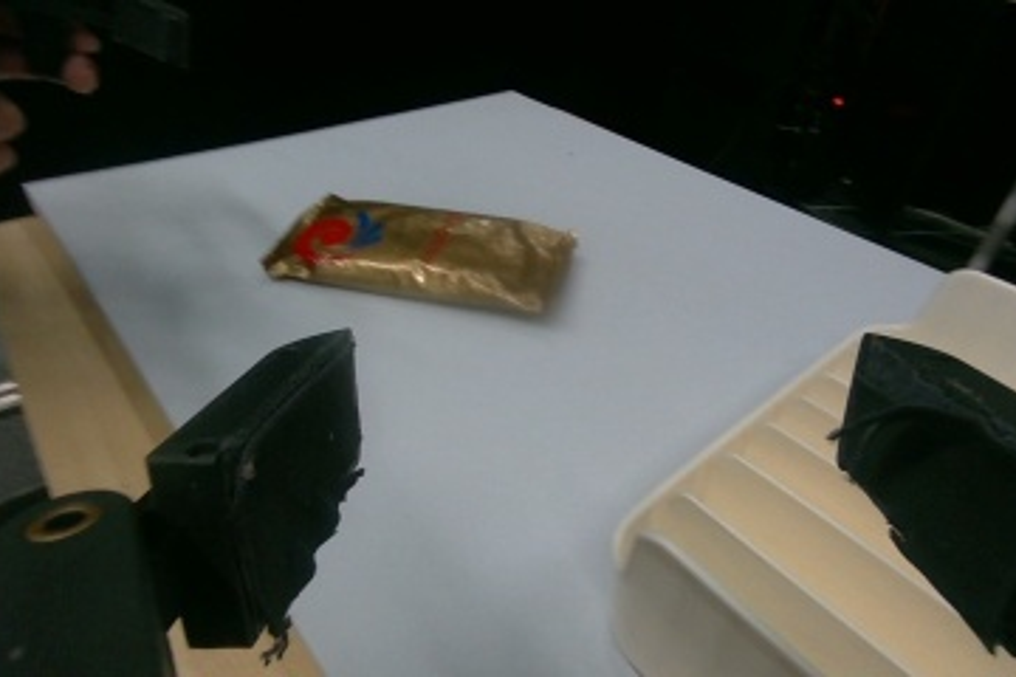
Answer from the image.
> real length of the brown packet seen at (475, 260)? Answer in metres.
0.193 metres
